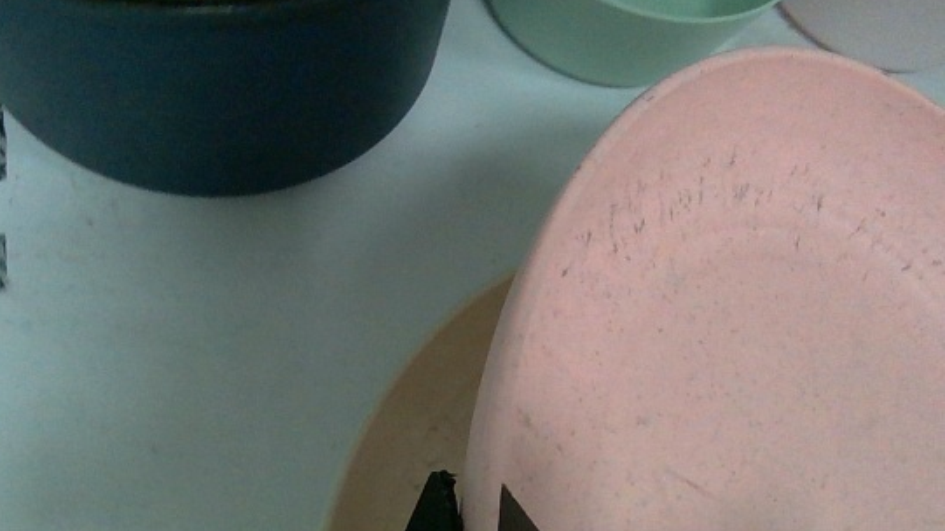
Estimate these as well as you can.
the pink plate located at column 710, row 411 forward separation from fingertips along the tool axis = 0.04 meters
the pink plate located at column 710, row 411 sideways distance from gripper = right by 0.06 meters
